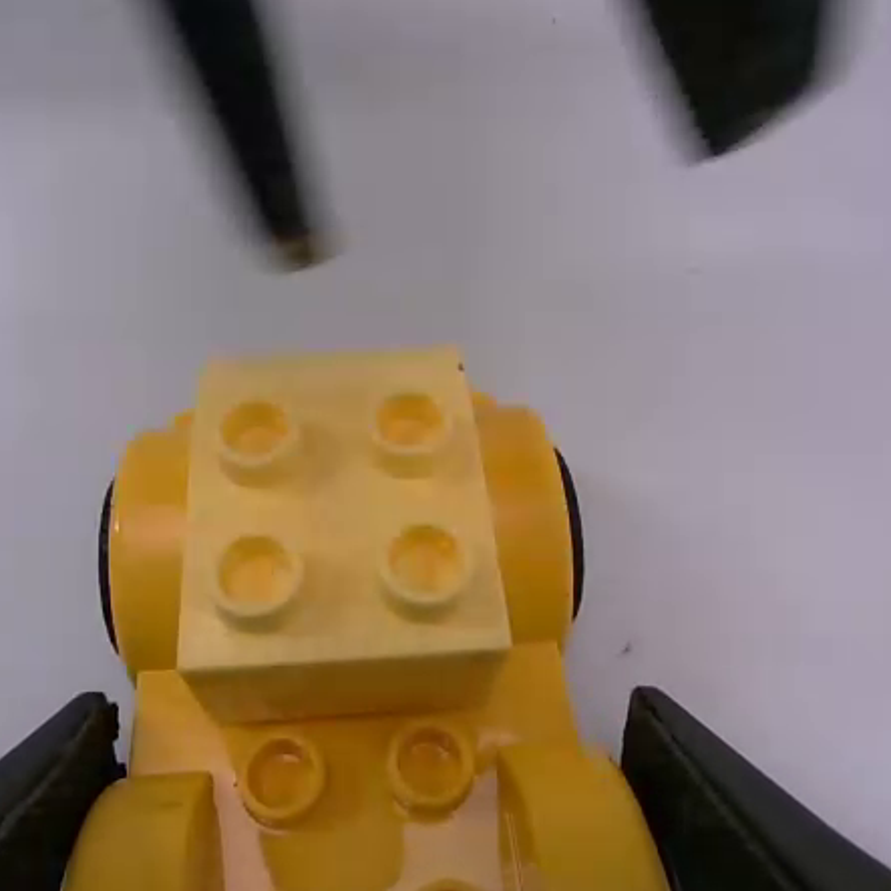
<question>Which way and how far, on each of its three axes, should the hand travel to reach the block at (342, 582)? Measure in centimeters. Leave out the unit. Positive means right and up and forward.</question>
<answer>(-0.3, 2.9, -0.8)</answer>
